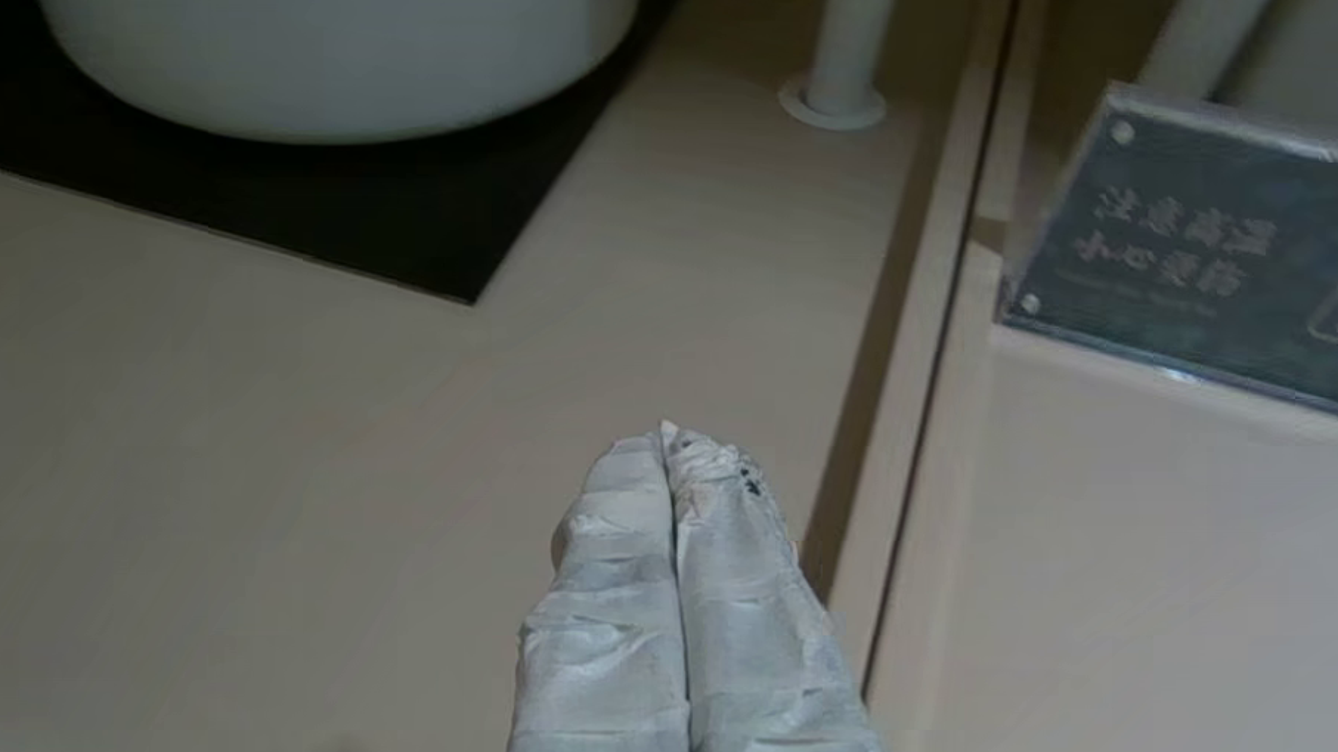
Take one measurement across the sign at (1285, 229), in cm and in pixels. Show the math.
True span ≈ 9.7 cm
Endpoints: (1246, 390), (1309, 136)
Span in pixels = √((1309 - 1246)² + (390 - 136)²) = 262 px
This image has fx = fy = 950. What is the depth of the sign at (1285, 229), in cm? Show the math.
Depth = focal length × true span / span in pixels = 950 × 9.7 / 262 = 35.2 cm
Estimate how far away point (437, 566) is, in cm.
32.4
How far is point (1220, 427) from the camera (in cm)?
36.1
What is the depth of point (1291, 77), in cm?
38.0
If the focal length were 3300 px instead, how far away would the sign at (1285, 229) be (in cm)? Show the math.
Depth = focal length × true span / span in pixels = 3300 × 9.7 / 262 = 122.2 cm
